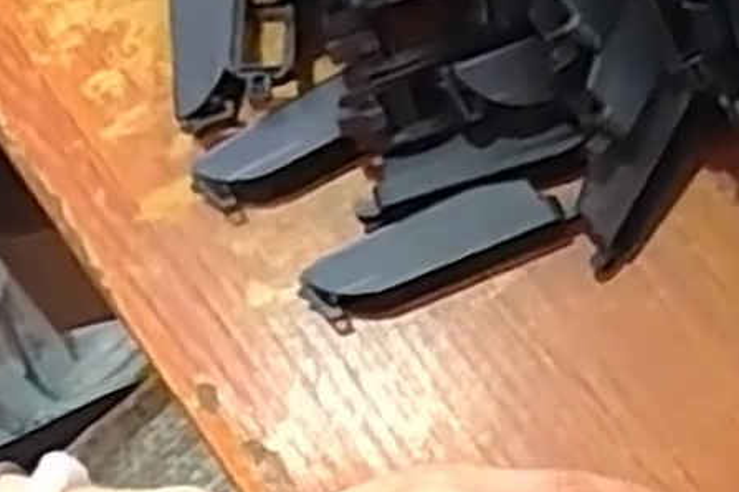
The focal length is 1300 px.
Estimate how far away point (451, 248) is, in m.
0.342
